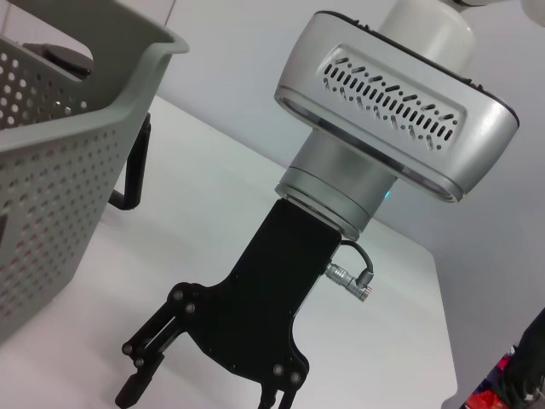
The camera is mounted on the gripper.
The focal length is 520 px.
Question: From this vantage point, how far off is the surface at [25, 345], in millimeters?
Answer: Somewhere near 314 millimeters.

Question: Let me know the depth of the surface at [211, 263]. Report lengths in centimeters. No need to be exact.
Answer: Looks like 50 centimeters.

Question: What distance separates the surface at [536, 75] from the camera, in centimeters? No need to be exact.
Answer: The camera is 77 centimeters from the surface at [536, 75].

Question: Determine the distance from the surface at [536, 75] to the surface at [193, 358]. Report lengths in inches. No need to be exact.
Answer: Close to 26 inches.

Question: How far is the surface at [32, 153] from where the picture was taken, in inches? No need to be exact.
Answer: Maybe 9 inches.

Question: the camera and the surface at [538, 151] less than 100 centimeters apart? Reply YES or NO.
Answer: YES

